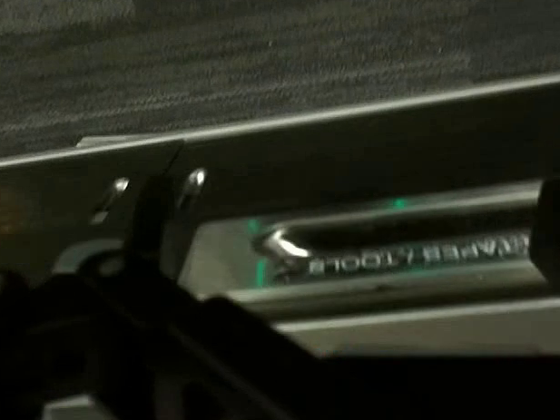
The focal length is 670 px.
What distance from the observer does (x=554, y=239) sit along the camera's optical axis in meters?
0.157

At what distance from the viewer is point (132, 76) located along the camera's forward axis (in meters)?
1.086

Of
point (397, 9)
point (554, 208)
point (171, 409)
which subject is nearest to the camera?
point (171, 409)

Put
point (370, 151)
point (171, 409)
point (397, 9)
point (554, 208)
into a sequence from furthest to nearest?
point (397, 9) > point (370, 151) > point (554, 208) > point (171, 409)

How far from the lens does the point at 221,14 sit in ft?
3.399

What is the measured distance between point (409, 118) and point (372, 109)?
0.247ft

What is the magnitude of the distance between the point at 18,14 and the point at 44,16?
44 millimetres

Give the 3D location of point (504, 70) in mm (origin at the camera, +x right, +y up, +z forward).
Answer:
(346, 218, 1047)

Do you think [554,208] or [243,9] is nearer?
[554,208]

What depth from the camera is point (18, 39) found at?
1066mm

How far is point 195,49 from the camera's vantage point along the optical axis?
1062 mm

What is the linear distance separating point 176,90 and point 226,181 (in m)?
0.377

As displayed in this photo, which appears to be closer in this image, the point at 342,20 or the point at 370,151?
the point at 370,151

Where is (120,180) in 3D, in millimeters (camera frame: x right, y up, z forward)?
(-202, 37, 830)

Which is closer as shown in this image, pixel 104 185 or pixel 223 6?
pixel 104 185

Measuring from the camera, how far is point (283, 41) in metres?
1.049

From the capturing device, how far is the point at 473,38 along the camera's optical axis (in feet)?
3.380

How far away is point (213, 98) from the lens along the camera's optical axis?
1.094 metres

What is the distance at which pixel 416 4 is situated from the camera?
101.4cm

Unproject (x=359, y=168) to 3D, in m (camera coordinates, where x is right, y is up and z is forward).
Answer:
(0.087, 0.047, 0.741)

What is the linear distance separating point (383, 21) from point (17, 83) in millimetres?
615

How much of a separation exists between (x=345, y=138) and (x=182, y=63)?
1.206 ft

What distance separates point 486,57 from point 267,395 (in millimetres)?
1045
